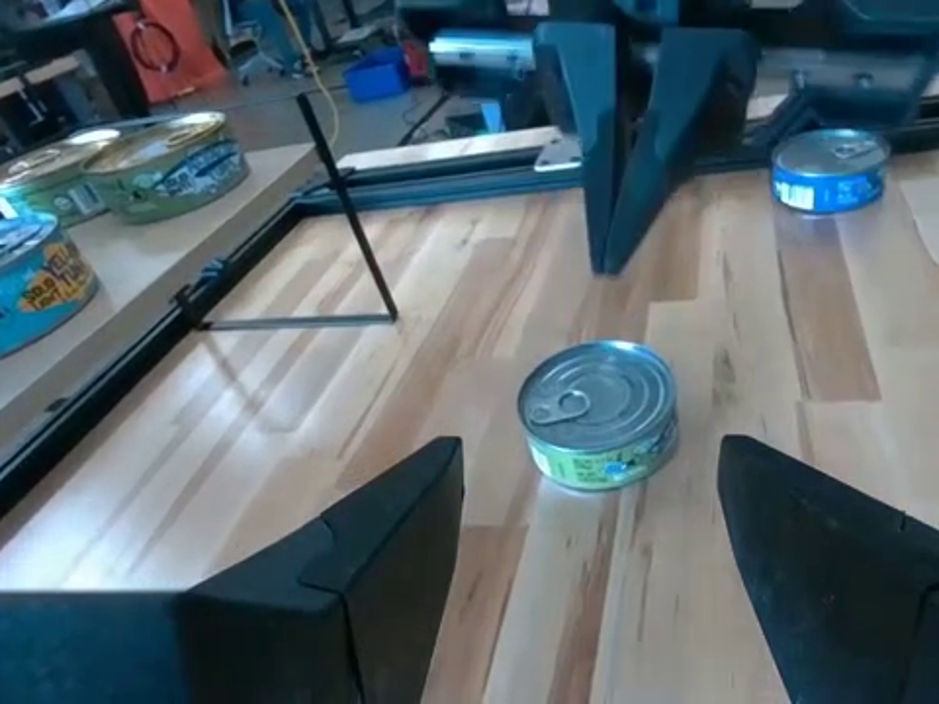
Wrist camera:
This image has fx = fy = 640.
the tuna can at pixel (x=597, y=401) how wide
Report lengths in centimetres. Roughly is fine. Answer in JSON. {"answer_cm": 8}
Who is nearer to the camera, the tin at pixel (x=36, y=184) or the tuna can at pixel (x=597, y=401)? Answer in JSON. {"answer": "tuna can"}
